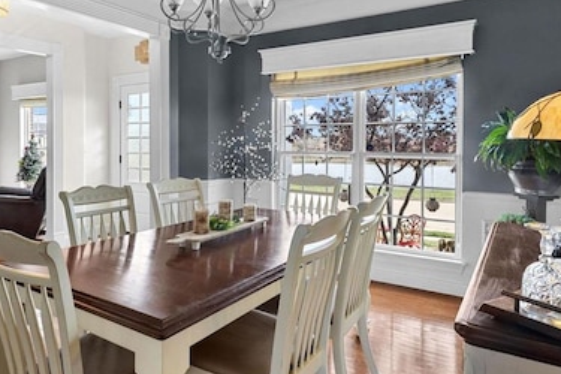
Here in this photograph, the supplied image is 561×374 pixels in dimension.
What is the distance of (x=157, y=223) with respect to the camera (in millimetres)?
2912

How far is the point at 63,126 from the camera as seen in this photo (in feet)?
18.4

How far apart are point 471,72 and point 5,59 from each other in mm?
7671

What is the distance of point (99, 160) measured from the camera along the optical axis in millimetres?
6256

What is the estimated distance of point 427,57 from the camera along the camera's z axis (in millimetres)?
3940

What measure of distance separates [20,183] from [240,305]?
23.4 feet

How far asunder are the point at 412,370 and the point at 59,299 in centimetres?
217

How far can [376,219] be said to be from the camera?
231cm

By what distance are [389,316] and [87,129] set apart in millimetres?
4690

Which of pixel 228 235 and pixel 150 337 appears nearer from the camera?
pixel 150 337

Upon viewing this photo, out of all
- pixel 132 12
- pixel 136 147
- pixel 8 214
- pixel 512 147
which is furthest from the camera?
pixel 136 147

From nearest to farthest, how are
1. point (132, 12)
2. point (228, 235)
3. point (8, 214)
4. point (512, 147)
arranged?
point (228, 235) < point (512, 147) < point (132, 12) < point (8, 214)

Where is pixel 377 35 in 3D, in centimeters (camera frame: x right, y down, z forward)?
(87, -139, 411)

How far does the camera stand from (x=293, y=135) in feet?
15.8

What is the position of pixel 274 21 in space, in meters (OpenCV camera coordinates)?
(-0.07, -1.72, 4.56)

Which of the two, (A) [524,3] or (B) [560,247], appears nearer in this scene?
(B) [560,247]

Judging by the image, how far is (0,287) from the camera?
1.34 meters

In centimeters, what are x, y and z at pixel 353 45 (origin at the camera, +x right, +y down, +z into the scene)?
(67, -133, 421)

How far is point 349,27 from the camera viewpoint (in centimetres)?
429

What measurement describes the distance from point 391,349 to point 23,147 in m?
7.28

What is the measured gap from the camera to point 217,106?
15.5ft

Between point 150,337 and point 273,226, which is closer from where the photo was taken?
point 150,337

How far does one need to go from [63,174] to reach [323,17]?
376 cm
